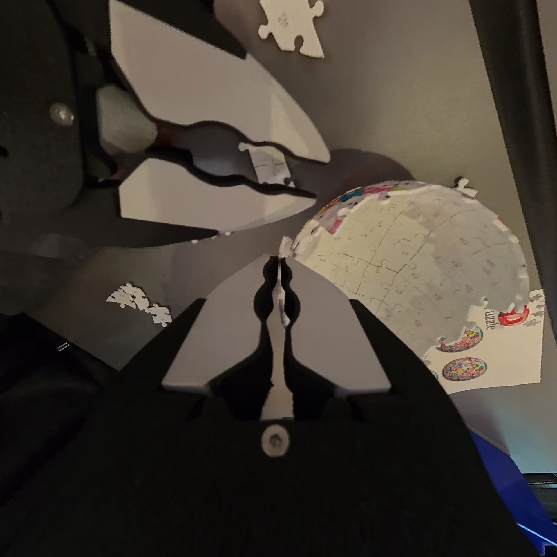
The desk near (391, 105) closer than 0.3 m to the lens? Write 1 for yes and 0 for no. 1
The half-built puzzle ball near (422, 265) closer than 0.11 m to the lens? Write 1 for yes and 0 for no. 0
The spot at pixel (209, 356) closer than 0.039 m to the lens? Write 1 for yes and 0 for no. 0
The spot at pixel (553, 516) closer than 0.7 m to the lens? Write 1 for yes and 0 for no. 0
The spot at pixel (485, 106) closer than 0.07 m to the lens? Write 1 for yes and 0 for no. 0
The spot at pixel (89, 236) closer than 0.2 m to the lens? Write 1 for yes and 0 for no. 1
